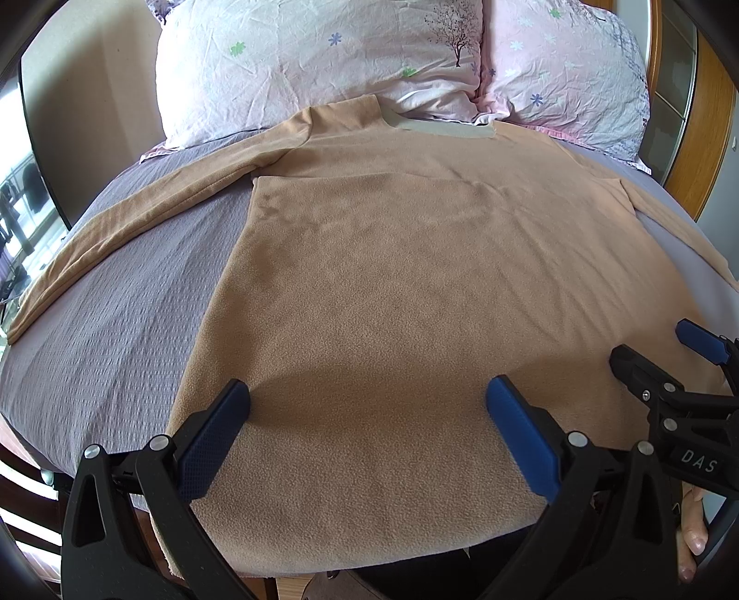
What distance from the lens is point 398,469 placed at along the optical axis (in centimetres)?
9.2

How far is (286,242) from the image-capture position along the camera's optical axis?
169mm

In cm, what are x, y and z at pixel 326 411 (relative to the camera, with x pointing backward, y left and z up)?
(-10.7, 1.6, -4.4)

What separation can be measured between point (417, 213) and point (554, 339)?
0.123 metres

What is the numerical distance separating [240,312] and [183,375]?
0.141 feet

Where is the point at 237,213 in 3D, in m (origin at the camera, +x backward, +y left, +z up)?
(-0.202, 0.103, 0.069)

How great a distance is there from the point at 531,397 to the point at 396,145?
0.913ft

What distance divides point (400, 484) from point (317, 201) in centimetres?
18.7

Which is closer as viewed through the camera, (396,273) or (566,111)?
(396,273)

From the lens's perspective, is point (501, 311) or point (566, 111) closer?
point (501, 311)

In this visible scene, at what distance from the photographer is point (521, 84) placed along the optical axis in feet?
1.056

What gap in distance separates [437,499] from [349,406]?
2.02 inches

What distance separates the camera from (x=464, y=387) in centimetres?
11.2

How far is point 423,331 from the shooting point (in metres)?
0.131

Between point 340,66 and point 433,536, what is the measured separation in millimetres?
461

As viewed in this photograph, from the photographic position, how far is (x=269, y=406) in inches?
4.20

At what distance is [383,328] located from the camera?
132 millimetres

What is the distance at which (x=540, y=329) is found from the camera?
12.9 cm

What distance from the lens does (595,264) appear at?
0.162 m

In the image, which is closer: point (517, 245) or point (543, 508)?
point (543, 508)

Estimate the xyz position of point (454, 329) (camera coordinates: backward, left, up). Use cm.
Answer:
(-13.1, -4.1, -1.4)

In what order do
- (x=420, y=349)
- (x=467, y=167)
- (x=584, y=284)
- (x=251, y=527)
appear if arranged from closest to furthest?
(x=251, y=527) → (x=420, y=349) → (x=584, y=284) → (x=467, y=167)

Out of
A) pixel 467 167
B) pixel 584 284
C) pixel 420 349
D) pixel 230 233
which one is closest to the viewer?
pixel 420 349
